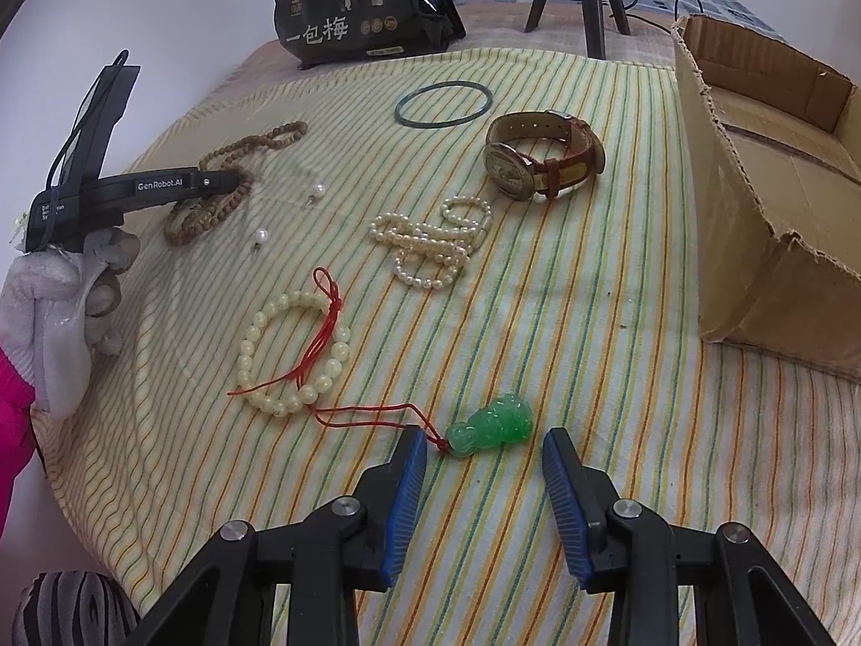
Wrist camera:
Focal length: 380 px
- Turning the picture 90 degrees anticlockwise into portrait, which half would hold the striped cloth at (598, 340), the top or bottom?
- top
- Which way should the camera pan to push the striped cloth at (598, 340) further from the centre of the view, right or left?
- left
